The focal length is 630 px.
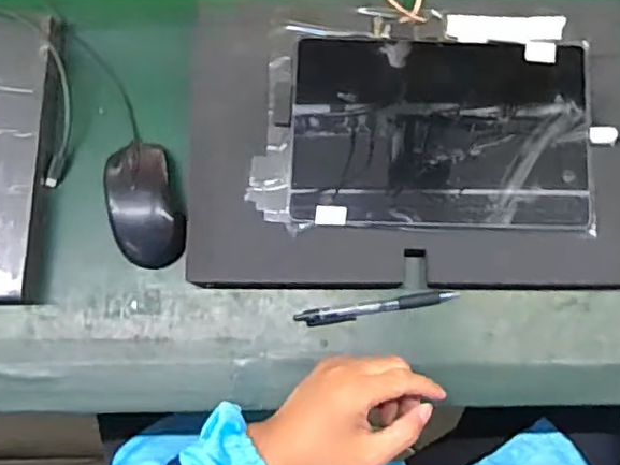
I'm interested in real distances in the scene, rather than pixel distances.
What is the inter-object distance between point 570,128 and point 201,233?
0.324 metres

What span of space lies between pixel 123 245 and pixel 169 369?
0.113 meters

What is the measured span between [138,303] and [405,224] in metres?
0.239

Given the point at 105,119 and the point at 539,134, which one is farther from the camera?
the point at 105,119

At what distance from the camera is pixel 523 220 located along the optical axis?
51.6 centimetres

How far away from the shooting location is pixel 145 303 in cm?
55.6

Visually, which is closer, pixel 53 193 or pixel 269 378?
pixel 269 378

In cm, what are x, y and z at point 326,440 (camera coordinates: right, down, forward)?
(1.2, 15.1, 44.8)

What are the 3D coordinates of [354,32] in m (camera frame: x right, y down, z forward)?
(0.041, -0.177, 0.571)

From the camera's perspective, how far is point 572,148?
51.7 cm

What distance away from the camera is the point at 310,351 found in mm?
533

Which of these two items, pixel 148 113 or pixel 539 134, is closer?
pixel 539 134

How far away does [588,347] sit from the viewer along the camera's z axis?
51.3 centimetres

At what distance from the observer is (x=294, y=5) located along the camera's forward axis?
22.89 inches

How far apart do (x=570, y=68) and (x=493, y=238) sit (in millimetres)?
164

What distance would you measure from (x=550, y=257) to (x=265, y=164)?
0.254 metres

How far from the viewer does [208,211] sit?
21.59 inches

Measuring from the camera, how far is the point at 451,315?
53.0cm

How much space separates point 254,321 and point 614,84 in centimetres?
37.5

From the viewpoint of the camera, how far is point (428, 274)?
532 mm

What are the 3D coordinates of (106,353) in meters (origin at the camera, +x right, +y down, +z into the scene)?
(-0.170, 0.103, 0.546)
